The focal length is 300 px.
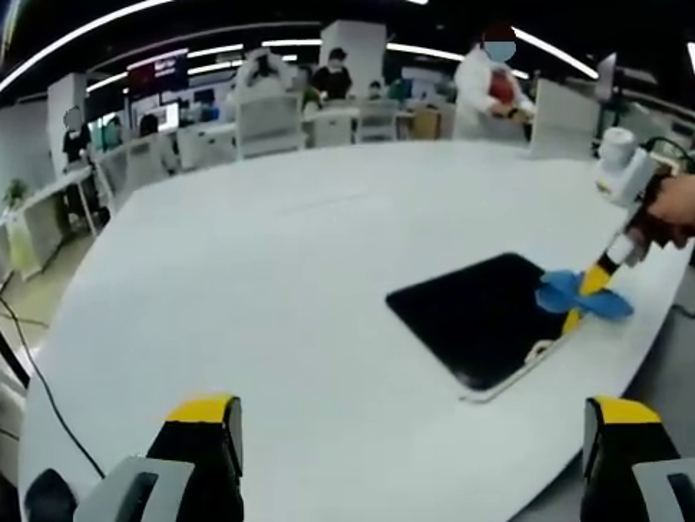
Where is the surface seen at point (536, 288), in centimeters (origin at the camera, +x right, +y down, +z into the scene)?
(24.2, 3.6, 33.7)

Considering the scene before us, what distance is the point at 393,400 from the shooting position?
234 millimetres

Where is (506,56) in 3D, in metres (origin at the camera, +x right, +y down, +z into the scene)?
(0.907, -1.282, 1.373)

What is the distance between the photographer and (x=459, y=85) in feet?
4.966

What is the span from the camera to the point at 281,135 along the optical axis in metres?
2.058

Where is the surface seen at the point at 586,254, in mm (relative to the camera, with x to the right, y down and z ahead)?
(414, -13, 412)

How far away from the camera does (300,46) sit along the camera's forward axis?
4.913 meters

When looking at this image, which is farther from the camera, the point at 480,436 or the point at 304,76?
the point at 304,76

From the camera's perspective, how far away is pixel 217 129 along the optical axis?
2.514m

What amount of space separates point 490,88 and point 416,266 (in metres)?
1.604

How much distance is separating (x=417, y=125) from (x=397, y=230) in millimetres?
4569

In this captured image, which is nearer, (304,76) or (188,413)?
(188,413)

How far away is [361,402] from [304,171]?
771 millimetres

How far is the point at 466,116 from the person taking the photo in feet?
5.087

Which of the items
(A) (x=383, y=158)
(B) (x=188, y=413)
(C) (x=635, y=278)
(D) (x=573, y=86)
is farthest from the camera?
(D) (x=573, y=86)

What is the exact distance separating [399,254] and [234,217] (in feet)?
1.191

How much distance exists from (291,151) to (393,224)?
1845 mm

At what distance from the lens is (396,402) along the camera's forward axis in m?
0.232

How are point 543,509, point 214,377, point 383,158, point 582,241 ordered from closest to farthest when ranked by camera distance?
point 543,509
point 214,377
point 582,241
point 383,158

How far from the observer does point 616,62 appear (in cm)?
106.3

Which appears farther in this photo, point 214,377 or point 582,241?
point 582,241

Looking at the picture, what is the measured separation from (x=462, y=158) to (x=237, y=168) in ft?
2.696

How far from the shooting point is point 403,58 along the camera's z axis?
4900mm
